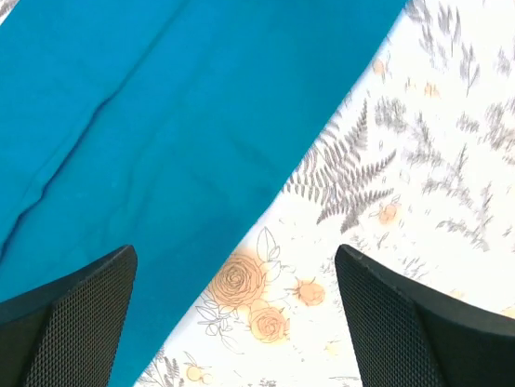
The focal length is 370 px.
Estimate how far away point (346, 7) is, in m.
0.260
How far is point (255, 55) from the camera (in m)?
0.264
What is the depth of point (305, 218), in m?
0.269
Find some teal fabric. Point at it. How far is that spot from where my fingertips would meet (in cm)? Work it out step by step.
Where the fingertips would meet: pixel (234, 253), depth ≈ 14.9 cm
Teal fabric: pixel (139, 113), depth ≈ 26.8 cm
Ahead = object depth − fingertip depth = 26.8 − 14.9 = 11.9 cm
Right of the fingertips ≈ -7.1 cm
Down from the fingertips ≈ -8.7 cm
Total distance = √(ahead² + right² + down²) = √(11.9² + (-7.1)² + (-8.7)²) = 16.4 cm
